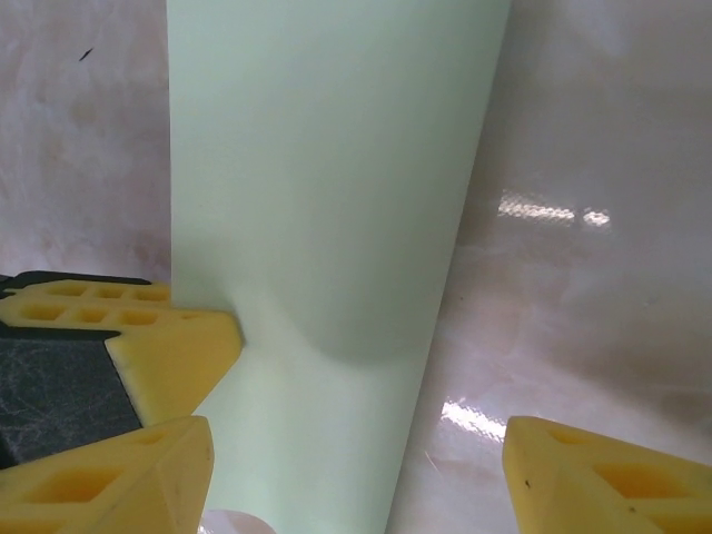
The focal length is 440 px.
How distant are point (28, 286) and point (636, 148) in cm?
17.2

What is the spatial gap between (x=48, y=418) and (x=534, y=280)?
0.402 ft

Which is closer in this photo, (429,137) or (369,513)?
(429,137)

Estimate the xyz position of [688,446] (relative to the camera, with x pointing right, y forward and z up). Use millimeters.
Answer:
(75, 98, -40)

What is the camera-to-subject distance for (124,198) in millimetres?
199

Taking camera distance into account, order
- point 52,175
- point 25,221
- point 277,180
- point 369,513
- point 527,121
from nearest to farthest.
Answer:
point 527,121
point 277,180
point 369,513
point 52,175
point 25,221

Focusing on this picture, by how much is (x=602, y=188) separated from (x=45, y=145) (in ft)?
0.86

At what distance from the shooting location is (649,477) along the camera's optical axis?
0.226 feet

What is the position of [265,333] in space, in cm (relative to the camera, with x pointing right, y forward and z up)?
(-2.9, 14.1, -2.0)

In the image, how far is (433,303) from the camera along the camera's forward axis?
12.6 centimetres

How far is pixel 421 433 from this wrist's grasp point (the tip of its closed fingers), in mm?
48

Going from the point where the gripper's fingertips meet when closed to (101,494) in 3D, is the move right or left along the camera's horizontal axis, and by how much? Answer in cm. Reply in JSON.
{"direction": "left", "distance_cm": 3.7}

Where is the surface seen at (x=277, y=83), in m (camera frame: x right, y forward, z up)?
(-0.021, 0.118, 0.051)

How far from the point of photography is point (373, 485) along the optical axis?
0.15 m

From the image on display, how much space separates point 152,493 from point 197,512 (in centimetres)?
2.3

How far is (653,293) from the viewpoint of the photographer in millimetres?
97

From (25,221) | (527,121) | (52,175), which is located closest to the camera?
(527,121)

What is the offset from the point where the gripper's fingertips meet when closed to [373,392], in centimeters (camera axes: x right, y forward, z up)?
(0.5, 4.3, -0.2)

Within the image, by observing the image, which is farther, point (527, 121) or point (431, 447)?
point (431, 447)

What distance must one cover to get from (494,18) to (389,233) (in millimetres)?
58

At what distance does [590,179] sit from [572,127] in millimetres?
13

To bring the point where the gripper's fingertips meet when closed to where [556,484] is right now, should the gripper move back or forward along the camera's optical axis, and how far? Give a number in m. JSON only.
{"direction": "back", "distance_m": 0.023}

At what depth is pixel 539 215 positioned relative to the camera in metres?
0.11

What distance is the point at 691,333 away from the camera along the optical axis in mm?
95

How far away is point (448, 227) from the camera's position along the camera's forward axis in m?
0.12

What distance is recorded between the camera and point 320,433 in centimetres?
14.6
